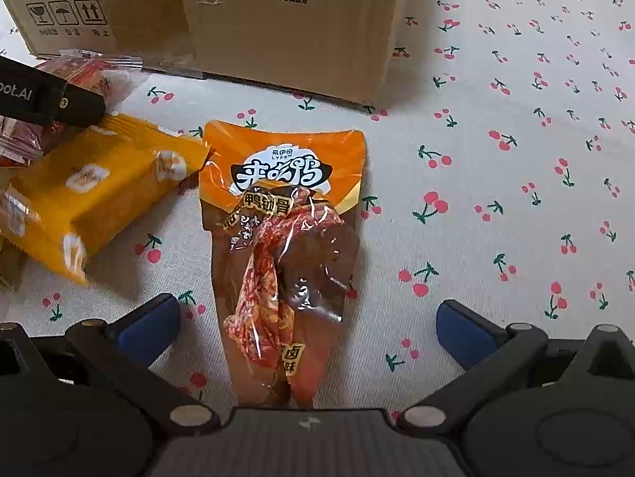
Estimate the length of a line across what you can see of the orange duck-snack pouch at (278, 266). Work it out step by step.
True size ~ 5.0 cm
Endpoints: (211, 262), (352, 271)
Apparent size = sqrt((352 - 211)**2 + (271 - 262)**2) = 141 px
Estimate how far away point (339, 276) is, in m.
0.136
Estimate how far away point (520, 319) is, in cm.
15.1
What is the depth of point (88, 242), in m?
0.138
